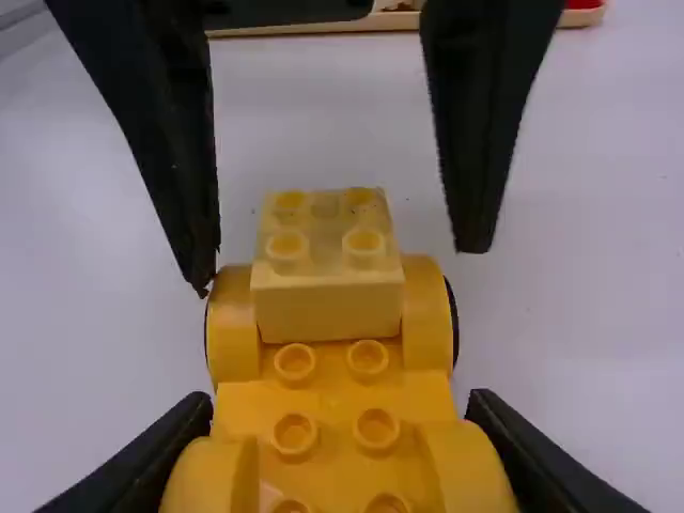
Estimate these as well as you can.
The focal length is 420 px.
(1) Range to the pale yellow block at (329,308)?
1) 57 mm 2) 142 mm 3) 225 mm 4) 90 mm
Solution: 4)
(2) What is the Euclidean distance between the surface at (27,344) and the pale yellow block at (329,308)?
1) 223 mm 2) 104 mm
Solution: 2)
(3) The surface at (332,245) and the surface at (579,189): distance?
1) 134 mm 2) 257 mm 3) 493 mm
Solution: 1)
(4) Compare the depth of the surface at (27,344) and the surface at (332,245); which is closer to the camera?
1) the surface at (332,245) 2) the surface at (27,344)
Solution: 1)
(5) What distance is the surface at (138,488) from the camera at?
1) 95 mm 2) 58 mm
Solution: 2)
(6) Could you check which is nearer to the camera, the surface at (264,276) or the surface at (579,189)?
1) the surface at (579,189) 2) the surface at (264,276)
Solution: 2)
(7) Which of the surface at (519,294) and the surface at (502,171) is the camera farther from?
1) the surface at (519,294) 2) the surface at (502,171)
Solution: 1)
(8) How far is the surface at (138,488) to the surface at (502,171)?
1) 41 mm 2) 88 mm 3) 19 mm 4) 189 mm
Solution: 2)
